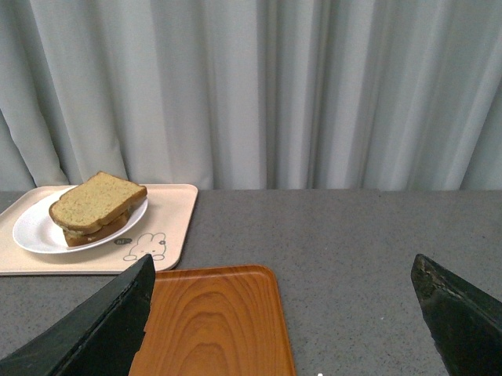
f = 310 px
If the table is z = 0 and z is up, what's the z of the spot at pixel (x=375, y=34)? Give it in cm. Measured up from the table, the spot at pixel (x=375, y=34) is at 32 centimeters.
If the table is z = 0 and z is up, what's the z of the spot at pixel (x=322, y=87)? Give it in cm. Relative to the table, the height of the spot at pixel (x=322, y=87) is 22 centimeters.
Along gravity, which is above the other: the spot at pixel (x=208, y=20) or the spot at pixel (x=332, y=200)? The one that's higher is the spot at pixel (x=208, y=20).
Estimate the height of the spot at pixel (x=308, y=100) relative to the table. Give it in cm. Measured up from the table, the spot at pixel (x=308, y=100) is at 20 centimeters.
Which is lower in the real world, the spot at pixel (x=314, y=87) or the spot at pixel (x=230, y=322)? Of the spot at pixel (x=314, y=87) and the spot at pixel (x=230, y=322), the spot at pixel (x=230, y=322) is lower.
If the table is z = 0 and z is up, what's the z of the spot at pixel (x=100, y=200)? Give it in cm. Relative to the table, the height of the spot at pixel (x=100, y=200) is 8 centimeters.
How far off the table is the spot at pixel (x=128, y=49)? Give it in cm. Measured up from the table, the spot at pixel (x=128, y=49) is at 30 centimeters.
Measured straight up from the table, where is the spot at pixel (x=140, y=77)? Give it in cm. The spot at pixel (x=140, y=77) is 25 centimeters above the table.
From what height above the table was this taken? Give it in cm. The lens's height over the table is 35 centimeters.
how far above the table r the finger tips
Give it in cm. The tool tip's height over the table is 28 centimeters.
